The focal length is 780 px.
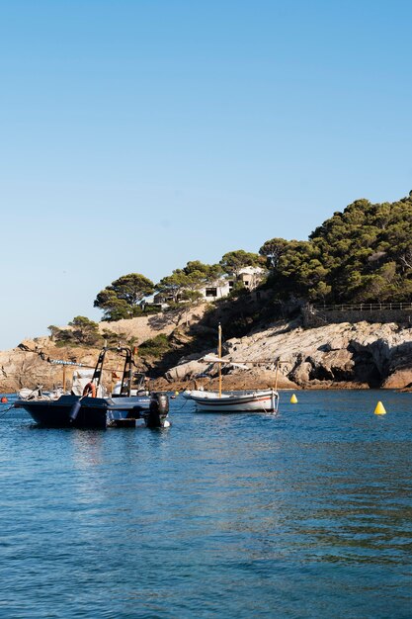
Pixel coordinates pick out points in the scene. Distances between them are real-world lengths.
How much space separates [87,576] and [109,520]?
16.6 ft

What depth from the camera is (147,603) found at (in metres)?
13.8

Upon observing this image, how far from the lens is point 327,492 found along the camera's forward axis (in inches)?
931

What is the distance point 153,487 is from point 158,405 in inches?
934

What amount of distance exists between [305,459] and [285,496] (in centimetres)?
935

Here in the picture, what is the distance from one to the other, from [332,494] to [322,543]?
579 cm

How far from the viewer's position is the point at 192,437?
44.1 m

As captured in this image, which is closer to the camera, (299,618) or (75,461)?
(299,618)

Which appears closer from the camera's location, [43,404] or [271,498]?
[271,498]

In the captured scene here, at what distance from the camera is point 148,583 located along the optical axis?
14930mm

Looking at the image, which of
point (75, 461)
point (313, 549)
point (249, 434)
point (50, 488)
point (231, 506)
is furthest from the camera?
point (249, 434)

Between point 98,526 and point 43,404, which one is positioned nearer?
point 98,526

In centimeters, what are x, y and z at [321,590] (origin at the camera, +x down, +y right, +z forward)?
(514, 211, 1427)

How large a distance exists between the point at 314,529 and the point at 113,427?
3304cm

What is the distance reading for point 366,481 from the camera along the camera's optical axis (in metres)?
25.7

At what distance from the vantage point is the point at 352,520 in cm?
1961

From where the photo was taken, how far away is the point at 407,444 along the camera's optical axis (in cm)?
3609

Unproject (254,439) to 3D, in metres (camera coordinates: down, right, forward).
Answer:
(6.95, 2.59, 41.72)

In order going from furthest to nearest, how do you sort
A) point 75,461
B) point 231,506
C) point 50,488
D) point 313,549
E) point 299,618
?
point 75,461 > point 50,488 > point 231,506 > point 313,549 > point 299,618

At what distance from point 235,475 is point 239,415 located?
35.0 m

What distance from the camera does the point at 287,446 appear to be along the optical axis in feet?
123

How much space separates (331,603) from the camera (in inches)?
535

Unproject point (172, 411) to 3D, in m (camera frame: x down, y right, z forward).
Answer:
(9.22, -3.03, 70.38)
